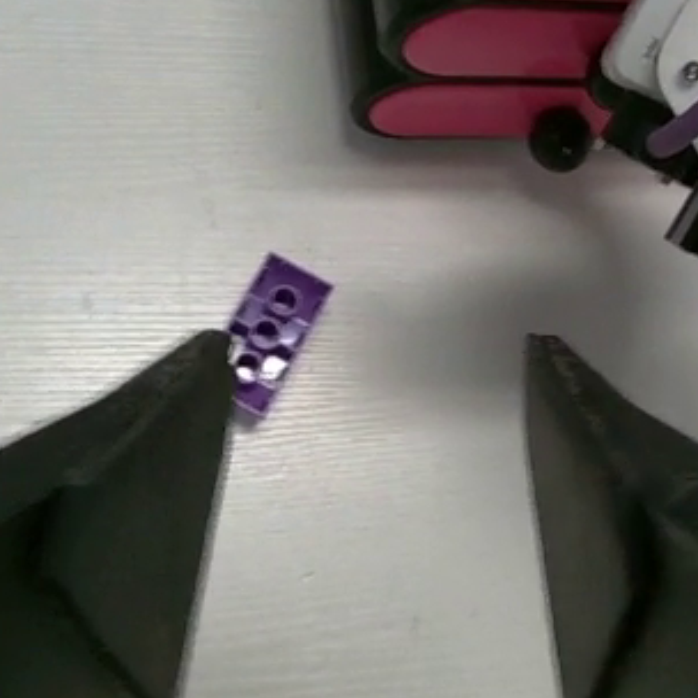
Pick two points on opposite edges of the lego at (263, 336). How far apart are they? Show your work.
True span ≈ 3.1 cm
Opposite edges: (230, 318), (297, 354)
Span in pixels = √((297 − 230)² + (354 − 318)²) = 76 px
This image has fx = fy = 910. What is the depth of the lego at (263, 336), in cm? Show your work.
Distance from the camera = focal length × true span ÷ span in pixels = 910 × 3.1 ÷ 76 = 37.1 cm
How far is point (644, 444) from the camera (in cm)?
9.5
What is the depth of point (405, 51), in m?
0.352
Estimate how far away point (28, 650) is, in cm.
7.3
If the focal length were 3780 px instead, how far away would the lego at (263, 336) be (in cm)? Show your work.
Distance from the camera = focal length × true span ÷ span in pixels = 3780 × 3.1 ÷ 76 = 154.2 cm
